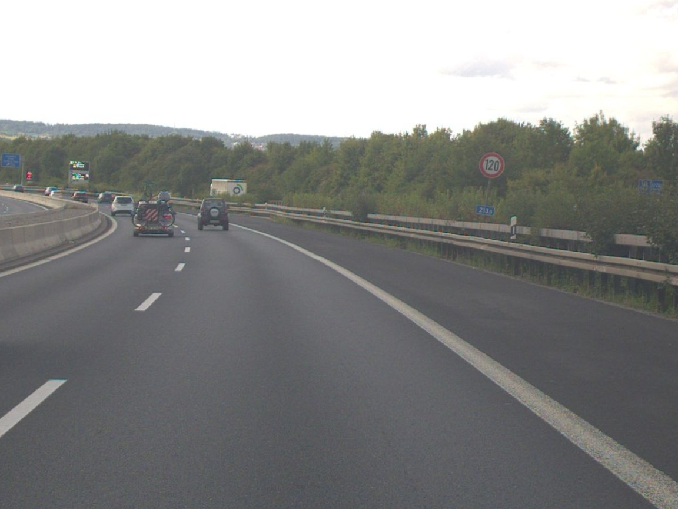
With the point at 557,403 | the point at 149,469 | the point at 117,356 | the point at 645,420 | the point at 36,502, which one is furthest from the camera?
the point at 117,356

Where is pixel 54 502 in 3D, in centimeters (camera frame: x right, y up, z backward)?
(-147, -127, -1040)

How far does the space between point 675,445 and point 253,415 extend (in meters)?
3.15

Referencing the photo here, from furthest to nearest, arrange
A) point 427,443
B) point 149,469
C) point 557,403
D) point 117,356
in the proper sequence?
1. point 117,356
2. point 557,403
3. point 427,443
4. point 149,469

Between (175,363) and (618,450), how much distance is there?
7.55 metres

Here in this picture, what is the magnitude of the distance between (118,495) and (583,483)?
2649mm

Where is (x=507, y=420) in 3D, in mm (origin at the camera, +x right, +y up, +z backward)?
(1228, -1206, -14798)

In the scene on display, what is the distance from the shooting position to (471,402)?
15.8 m

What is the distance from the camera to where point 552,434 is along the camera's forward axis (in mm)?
13789

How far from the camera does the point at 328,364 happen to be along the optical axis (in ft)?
64.5

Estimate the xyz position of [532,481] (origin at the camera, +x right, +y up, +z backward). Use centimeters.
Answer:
(108, -126, -1130)

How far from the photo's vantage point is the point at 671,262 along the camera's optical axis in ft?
124

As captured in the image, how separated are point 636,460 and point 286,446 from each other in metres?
2.19

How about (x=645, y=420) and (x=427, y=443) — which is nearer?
(x=427, y=443)

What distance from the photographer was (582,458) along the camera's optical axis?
1249 cm

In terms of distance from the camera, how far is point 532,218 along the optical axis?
4952 cm

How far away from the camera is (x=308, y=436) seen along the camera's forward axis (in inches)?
540

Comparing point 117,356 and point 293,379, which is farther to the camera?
point 117,356

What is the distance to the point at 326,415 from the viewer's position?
1489cm

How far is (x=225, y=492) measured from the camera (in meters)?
10.8

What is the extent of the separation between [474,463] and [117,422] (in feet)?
10.2

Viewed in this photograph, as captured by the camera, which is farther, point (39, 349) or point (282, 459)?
point (39, 349)

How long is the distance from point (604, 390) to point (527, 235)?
33934mm
